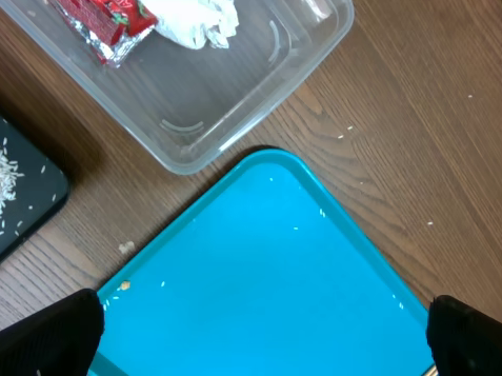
[INFO] forward distance from the jaw tips along the approach axis to the black tray at x=41, y=188: 197 millimeters.
[INFO] the black tray at x=41, y=188 horizontal side vs hand: Left.
